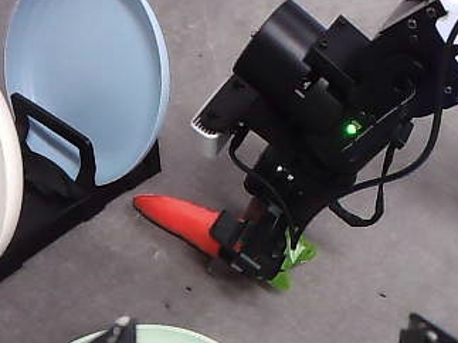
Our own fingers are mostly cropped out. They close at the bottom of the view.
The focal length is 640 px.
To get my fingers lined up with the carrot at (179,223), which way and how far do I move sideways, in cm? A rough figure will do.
8 cm to the left or so.

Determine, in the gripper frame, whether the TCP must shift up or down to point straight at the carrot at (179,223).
Go down.

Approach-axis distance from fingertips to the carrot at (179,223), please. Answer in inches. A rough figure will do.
Around 16 in to go.

